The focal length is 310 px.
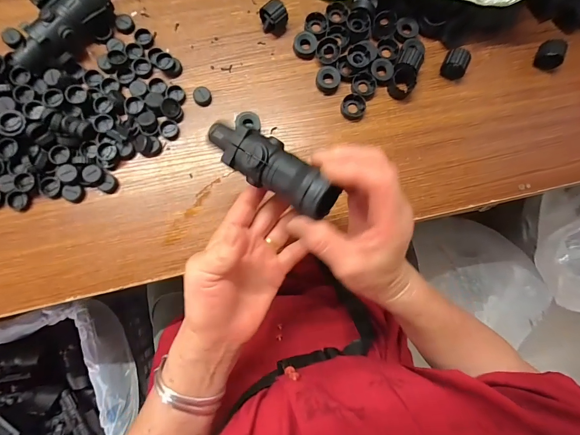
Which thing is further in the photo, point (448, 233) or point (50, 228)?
point (448, 233)

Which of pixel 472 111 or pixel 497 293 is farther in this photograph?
pixel 497 293

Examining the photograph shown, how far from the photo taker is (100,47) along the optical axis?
0.374 meters

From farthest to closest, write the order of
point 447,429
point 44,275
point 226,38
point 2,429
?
1. point 2,429
2. point 226,38
3. point 44,275
4. point 447,429

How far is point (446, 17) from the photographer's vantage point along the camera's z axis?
39.7cm

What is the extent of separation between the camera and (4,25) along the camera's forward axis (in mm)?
376

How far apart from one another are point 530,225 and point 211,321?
0.789m

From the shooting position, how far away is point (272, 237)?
0.301 metres

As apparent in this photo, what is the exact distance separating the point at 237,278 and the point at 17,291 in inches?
10.25

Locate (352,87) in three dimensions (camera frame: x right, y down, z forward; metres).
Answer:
(0.081, -0.168, 0.401)

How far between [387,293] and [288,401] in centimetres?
12.7

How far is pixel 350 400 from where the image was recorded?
10.32 inches

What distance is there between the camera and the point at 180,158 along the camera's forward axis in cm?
37.0

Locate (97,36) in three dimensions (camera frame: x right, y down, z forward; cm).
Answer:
(-23.3, -21.9, 37.1)

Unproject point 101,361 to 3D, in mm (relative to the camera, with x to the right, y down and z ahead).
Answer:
(-356, 272, 577)

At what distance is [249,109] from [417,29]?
0.246 metres

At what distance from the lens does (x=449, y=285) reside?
60.7 centimetres

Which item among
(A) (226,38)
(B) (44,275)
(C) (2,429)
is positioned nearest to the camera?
(B) (44,275)

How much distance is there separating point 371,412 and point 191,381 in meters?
0.151

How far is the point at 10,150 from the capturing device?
0.338 metres

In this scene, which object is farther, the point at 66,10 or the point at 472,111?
the point at 472,111

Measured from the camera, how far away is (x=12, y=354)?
0.579 metres

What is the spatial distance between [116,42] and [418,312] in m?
0.457
